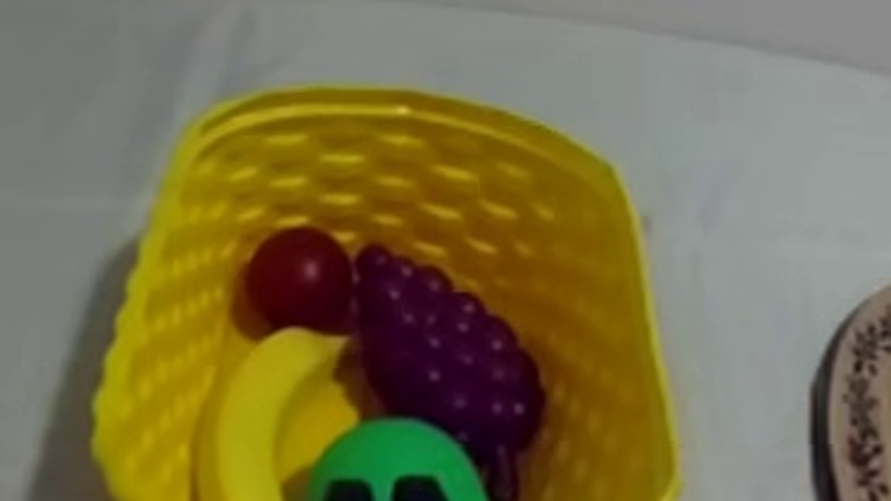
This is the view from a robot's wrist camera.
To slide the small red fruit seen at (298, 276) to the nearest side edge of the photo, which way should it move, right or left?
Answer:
Left.
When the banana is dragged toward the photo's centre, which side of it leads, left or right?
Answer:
Right.
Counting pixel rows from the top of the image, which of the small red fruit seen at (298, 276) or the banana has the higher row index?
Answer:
The banana.
